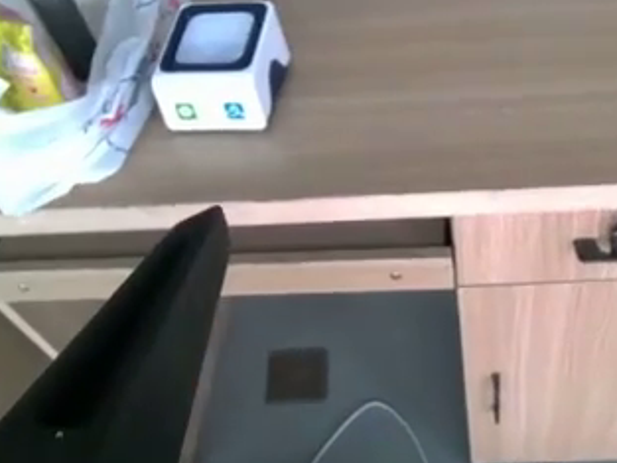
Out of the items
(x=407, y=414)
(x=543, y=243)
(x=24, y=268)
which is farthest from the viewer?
(x=407, y=414)

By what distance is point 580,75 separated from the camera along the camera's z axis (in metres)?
0.573

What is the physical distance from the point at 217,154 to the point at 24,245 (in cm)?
24.5

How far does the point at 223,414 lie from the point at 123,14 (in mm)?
746

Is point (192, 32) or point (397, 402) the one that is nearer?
point (192, 32)

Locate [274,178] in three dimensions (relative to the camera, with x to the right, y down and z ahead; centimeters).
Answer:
(-2.5, -4.5, 56.5)

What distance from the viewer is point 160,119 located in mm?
643

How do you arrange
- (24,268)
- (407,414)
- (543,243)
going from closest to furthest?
(543,243) < (24,268) < (407,414)

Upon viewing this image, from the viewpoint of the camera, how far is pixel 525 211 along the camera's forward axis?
514 millimetres

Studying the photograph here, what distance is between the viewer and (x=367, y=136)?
57.5cm

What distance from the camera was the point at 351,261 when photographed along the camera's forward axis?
0.613 metres

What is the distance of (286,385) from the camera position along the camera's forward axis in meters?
1.190

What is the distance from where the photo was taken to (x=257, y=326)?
1285 millimetres

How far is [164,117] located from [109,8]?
0.474ft

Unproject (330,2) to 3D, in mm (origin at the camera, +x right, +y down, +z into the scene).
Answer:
(27, -252, 724)

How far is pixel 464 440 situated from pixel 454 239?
62.6cm

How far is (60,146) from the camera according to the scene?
1.861ft

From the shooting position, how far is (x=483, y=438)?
915mm

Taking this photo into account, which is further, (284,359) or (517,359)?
(284,359)

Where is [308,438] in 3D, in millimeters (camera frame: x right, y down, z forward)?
(3, 361, 1120)

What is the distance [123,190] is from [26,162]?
0.074 metres

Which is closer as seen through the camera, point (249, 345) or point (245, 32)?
point (245, 32)

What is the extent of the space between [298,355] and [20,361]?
46.4 centimetres
